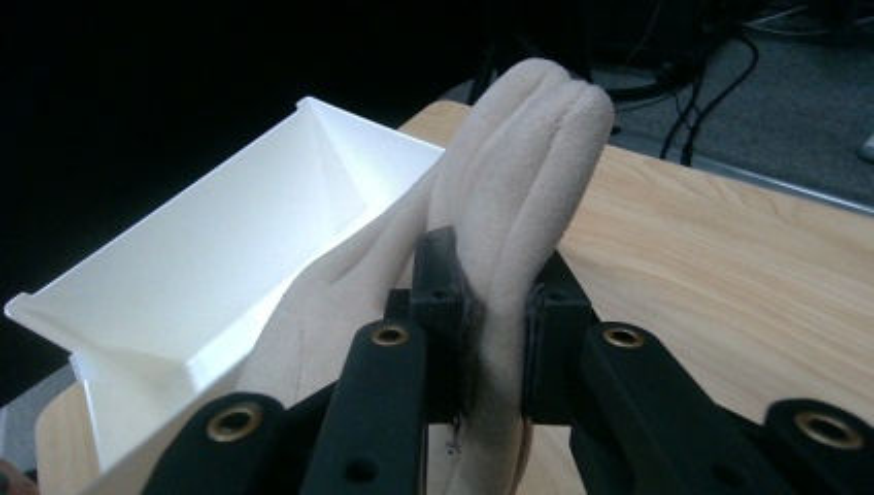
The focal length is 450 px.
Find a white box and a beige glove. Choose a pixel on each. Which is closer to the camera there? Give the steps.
White box: at (155, 312), depth ≈ 40.0 cm
Beige glove: at (501, 188), depth ≈ 8.9 cm
Comparison: 8.9 < 40.0
Closer: beige glove
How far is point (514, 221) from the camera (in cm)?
8.8
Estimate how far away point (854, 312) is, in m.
0.285
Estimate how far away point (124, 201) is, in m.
0.741
